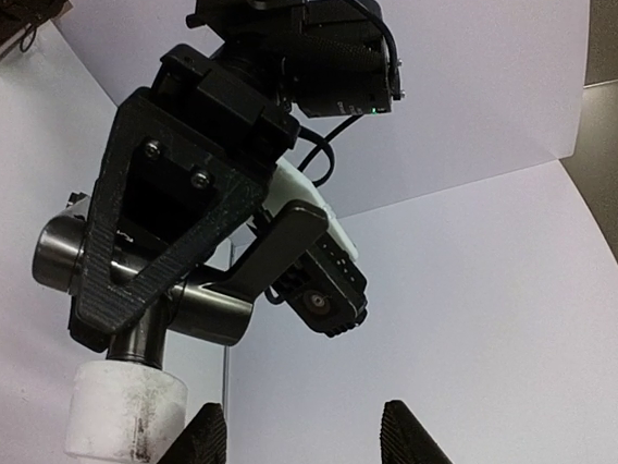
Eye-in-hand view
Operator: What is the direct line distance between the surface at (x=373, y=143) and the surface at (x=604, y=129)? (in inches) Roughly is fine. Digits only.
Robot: 31
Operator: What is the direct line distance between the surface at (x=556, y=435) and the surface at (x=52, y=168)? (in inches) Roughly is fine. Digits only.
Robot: 38
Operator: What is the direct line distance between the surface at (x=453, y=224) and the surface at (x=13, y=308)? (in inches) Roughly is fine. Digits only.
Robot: 35
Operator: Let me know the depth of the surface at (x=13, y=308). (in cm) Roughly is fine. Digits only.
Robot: 35
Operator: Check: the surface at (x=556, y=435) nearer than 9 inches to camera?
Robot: no
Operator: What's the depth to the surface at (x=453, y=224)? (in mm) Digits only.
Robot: 862
